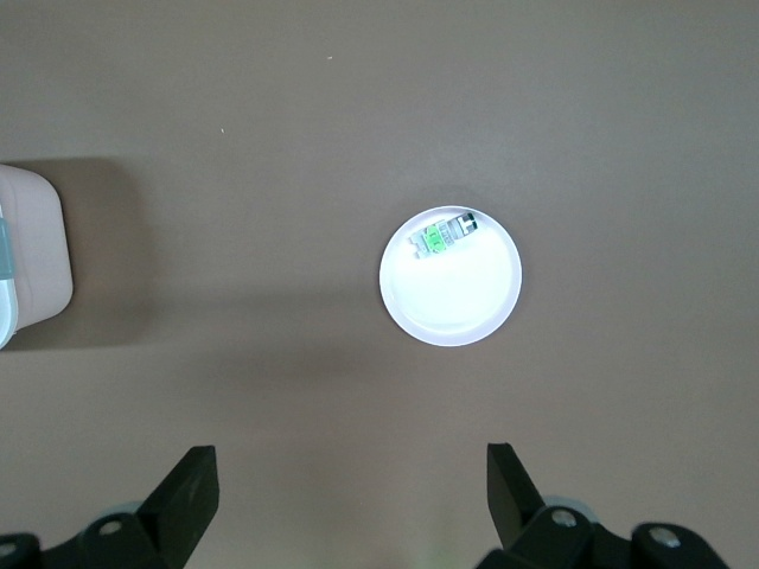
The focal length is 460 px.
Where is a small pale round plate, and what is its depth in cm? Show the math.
Location: (452, 296)
Edges: (380, 276), (521, 276)
Size in pixels = 521 − 380 = 141 px
Real size ≈ 18.5 cm
Distance = focal length × real size ÷ size in pixels = 460 × 18.5 ÷ 141 = 60.4 cm
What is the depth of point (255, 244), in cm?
61.7
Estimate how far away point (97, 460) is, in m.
0.667
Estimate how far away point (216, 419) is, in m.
0.652
